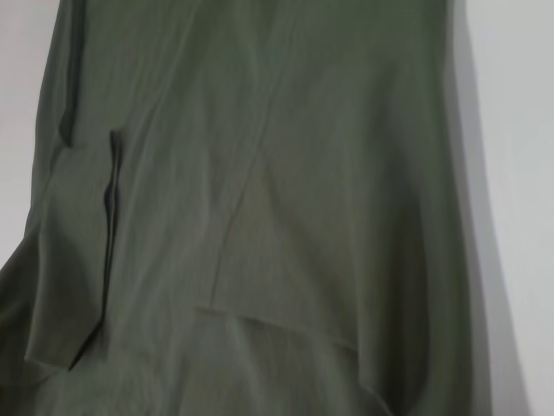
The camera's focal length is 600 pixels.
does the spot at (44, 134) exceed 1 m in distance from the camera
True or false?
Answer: false
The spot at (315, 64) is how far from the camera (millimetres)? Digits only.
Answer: 312
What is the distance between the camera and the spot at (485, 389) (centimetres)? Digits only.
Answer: 20.7
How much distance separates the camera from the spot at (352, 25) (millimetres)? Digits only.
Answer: 300
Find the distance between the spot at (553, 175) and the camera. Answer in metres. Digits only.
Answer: 0.211
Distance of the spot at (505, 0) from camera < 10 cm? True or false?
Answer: false
